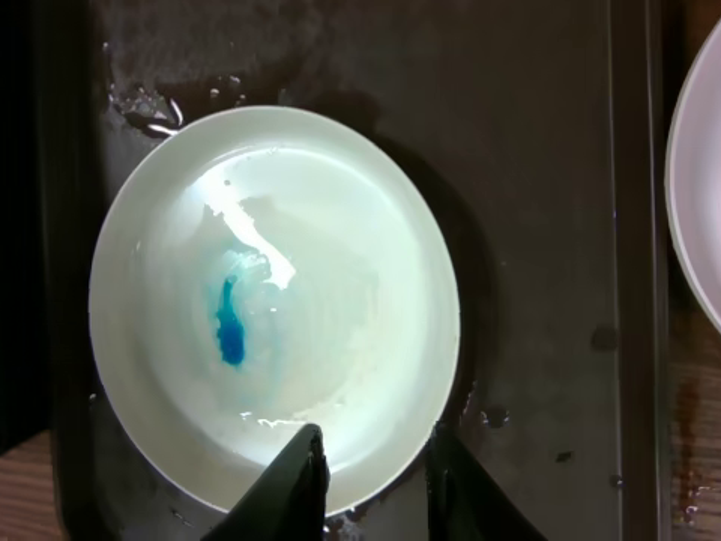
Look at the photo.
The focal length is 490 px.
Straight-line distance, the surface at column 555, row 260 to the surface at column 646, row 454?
about 8.4 cm
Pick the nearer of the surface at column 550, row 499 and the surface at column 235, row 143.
the surface at column 550, row 499
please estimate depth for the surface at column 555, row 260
about 19.8 cm
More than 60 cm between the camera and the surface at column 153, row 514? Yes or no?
no
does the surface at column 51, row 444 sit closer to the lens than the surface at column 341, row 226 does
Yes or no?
no
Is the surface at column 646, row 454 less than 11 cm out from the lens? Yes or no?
no
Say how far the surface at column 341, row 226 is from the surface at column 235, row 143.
about 6.6 cm
